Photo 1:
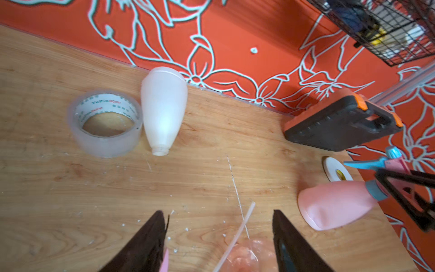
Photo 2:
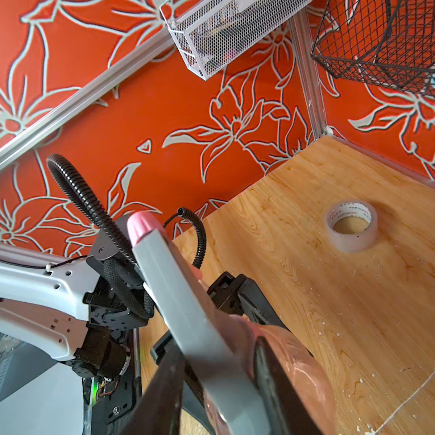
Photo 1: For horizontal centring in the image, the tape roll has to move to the right.
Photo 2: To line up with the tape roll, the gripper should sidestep right.
